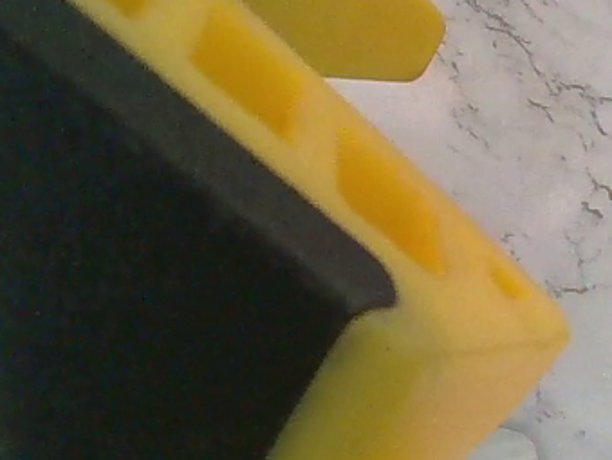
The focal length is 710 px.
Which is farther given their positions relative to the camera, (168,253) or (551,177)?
(551,177)

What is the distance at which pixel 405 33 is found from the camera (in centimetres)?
14.8

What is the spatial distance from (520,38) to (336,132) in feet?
0.606

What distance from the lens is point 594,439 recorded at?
18.1 centimetres

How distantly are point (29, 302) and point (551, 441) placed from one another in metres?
0.179

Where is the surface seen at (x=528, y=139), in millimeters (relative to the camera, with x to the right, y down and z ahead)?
(65, -26, 206)

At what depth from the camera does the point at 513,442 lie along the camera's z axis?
18.6 centimetres

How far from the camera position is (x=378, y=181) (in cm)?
5.0

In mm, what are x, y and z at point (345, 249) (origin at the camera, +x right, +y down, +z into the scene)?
(2, 1, 37)

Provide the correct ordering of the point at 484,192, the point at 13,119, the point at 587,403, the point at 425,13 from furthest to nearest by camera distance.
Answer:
1. the point at 484,192
2. the point at 587,403
3. the point at 425,13
4. the point at 13,119

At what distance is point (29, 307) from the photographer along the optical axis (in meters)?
0.031

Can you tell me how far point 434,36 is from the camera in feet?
0.486

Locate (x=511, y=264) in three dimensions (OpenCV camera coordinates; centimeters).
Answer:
(1.7, 0.3, 5.9)

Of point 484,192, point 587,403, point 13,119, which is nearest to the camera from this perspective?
point 13,119

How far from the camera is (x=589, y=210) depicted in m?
0.196

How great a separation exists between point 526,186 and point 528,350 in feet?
0.519

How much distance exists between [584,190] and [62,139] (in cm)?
19.2

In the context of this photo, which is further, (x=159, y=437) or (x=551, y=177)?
(x=551, y=177)

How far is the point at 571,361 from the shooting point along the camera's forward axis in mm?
187

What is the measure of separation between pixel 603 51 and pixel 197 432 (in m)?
0.204

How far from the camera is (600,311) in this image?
0.620 feet

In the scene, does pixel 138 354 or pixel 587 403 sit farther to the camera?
pixel 587 403
